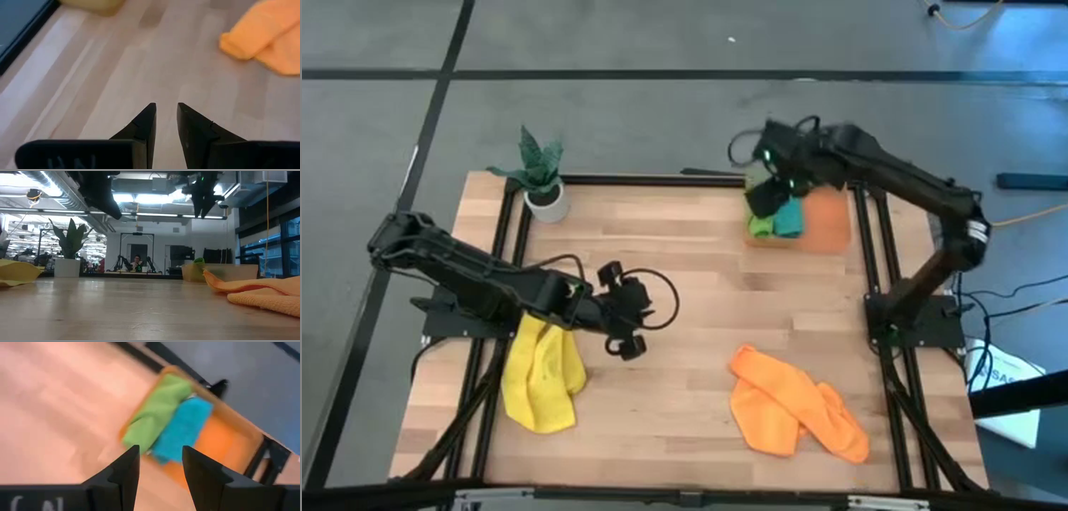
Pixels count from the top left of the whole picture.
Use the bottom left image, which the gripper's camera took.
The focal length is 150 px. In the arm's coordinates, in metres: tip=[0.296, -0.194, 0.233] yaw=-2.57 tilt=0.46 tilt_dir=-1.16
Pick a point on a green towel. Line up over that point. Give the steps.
Green towel: pixel (157, 414)
Spot straight below the gripper: (149, 445)
Gap right in the picture ≈ 0.017 m
Gap up in the picture ≈ 0.059 m
Picture right, in the arm's axes = (cos(yaw), sin(yaw)) = (cos(-2.57), sin(-2.57)) = (-0.841, -0.541)
Picture up, in the arm's axes = (-sin(yaw), cos(yaw)) = (0.541, -0.841)
Move = gap right × picture right + gap up × picture up = 0.017 × (-0.841, -0.541) + 0.059 × (0.541, -0.841) = (0.018, -0.059) m
New position = tip + move = (0.296, -0.194) + (0.018, -0.059) = (0.314, -0.253) m
Distance to move = √(0.018² + (-0.059)²) = 0.062 m
Lined up already (within 0.02 m)? 0.062 ≥ 0.02, so no
